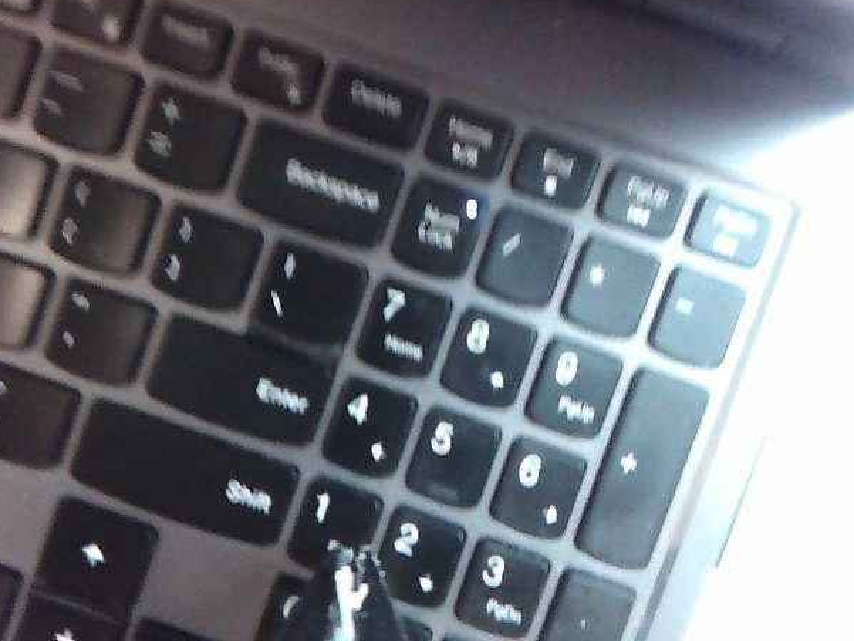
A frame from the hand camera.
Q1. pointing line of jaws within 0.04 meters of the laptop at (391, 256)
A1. yes

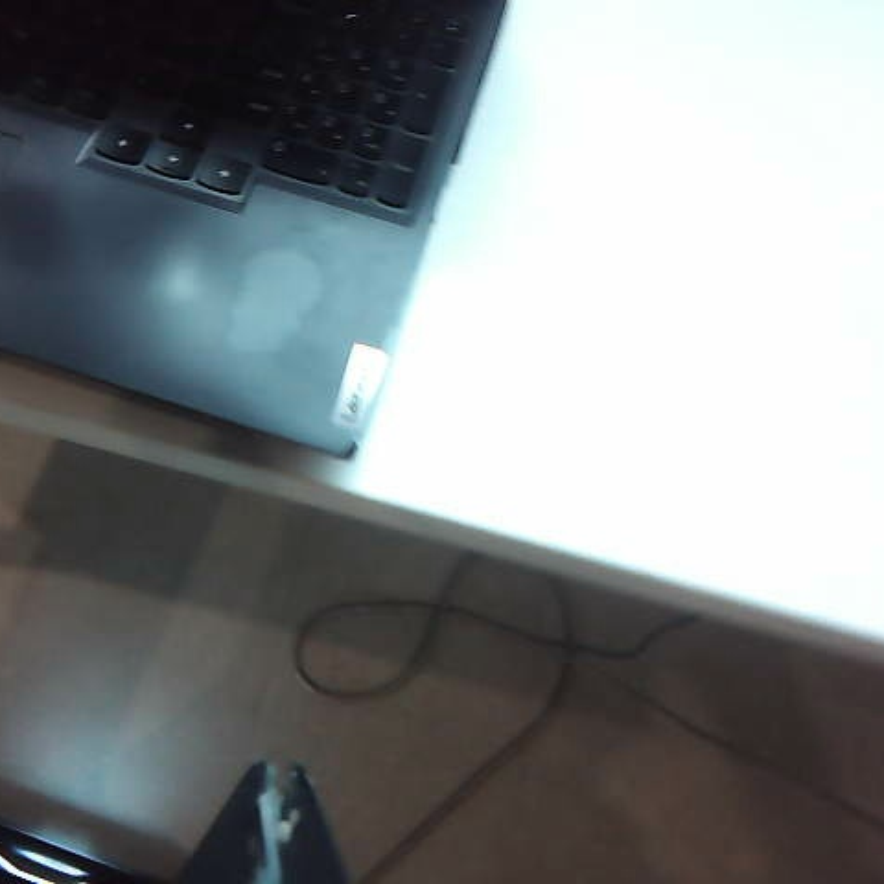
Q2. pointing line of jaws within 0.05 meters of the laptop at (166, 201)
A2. no

